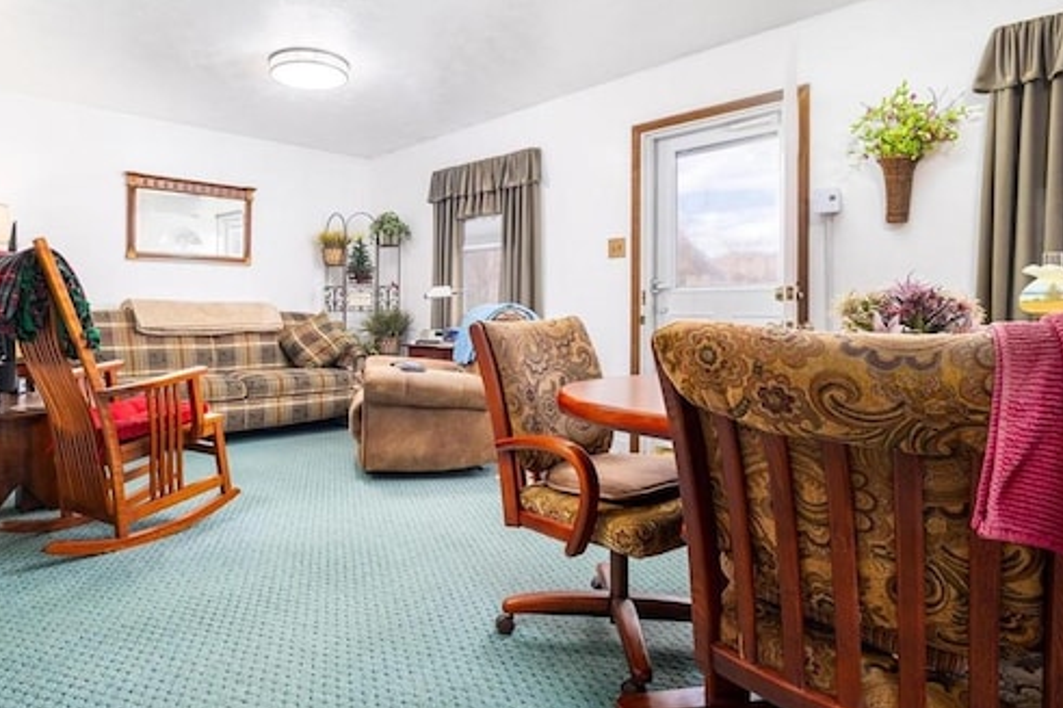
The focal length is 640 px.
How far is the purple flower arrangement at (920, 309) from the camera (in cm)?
156.7
